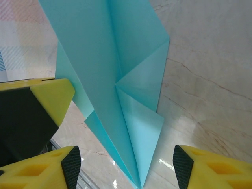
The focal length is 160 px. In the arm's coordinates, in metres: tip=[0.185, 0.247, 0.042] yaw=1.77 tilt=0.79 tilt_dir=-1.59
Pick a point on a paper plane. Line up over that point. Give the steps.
Paper plane: at (118, 74)
Where the gripper would land: (157, 132)
Gap right in the image ~ -0.036 m
Gap up in the image ~ 0.039 m
Image right, in the arm's axes = (cos(yaw), sin(yaw)) = (cos(1.77), sin(1.77)) = (-0.198, 0.980)
Image up, in the arm's axes = (-sin(yaw), cos(yaw)) = (-0.980, -0.198)
Move = gap right * image right + gap up * image up = -0.036 * (-0.198, 0.980) + 0.039 * (-0.980, -0.198) = (-0.031, -0.043) m
Goal = tip + move = (0.185, 0.247) + (-0.031, -0.043) = (0.154, 0.204) m
Length of the move = sqrt((-0.031)**2 + (-0.043)**2) = 0.053 m
Lined up already (within 0.02 m)? 0.053 >= 0.02, so no
